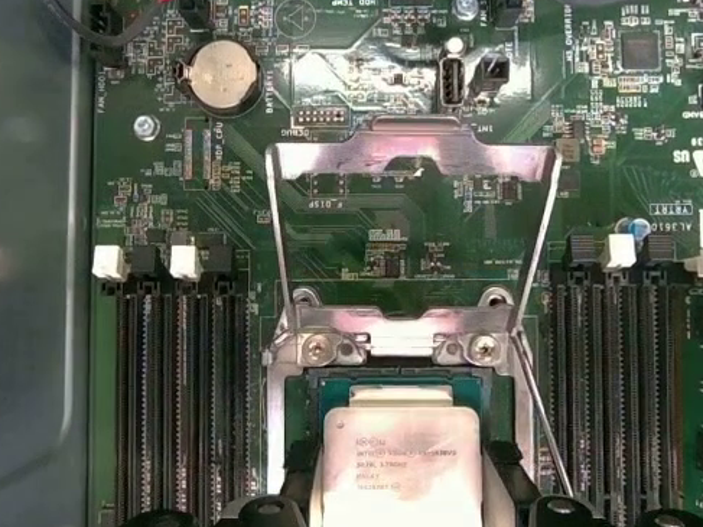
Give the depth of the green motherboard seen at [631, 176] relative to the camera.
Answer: The green motherboard seen at [631, 176] sits about 6.4 in away.
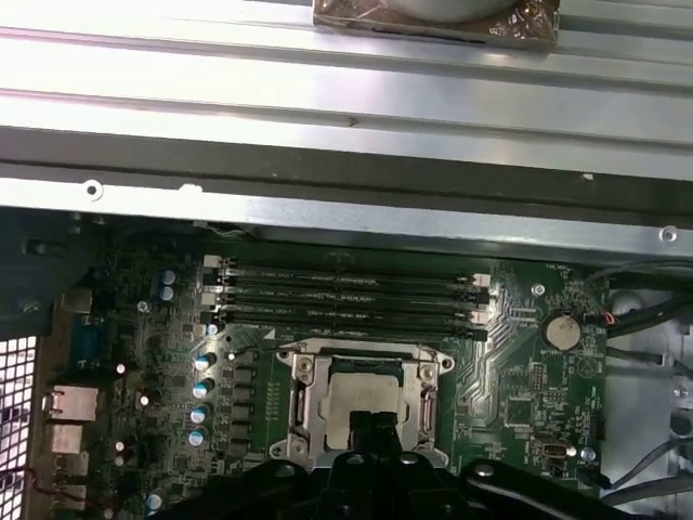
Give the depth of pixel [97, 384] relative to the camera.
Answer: Pixel [97, 384] sits about 8.7 in away.
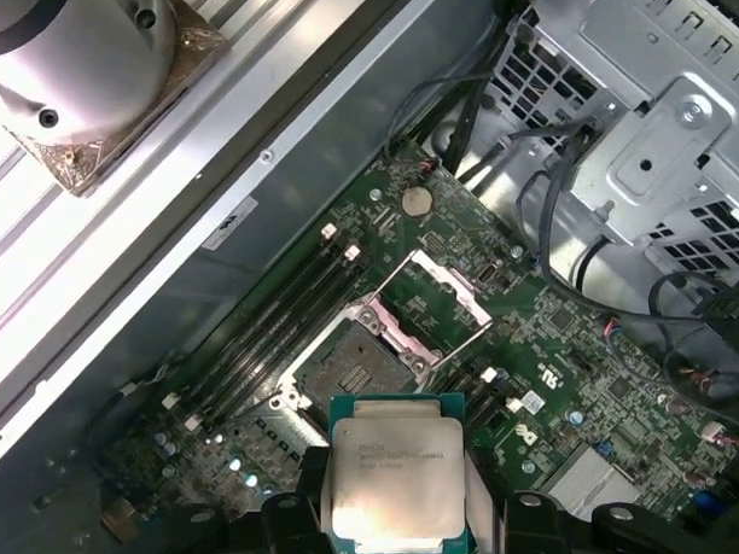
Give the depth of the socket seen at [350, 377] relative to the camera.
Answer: The socket seen at [350, 377] sits about 12.3 in away.
